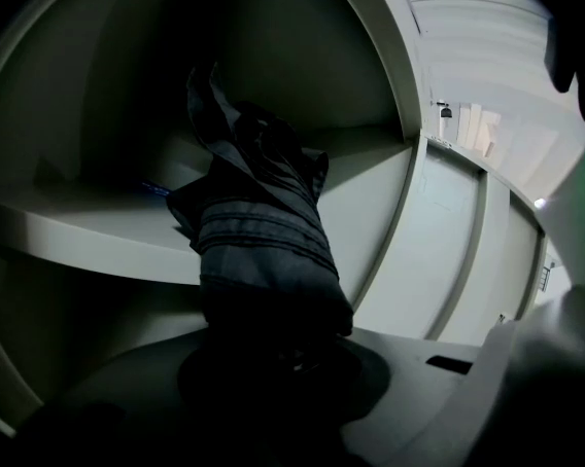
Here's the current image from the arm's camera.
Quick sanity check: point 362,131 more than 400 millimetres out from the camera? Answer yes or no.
No.

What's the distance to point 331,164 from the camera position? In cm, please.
Approximately 23.8 centimetres.

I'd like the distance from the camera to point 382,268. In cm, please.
Approximately 14.2 centimetres.

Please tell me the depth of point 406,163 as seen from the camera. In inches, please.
Approximately 6.4 inches.

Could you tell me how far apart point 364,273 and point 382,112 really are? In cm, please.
Approximately 21.5 centimetres.

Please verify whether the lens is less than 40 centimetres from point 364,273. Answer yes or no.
Yes.

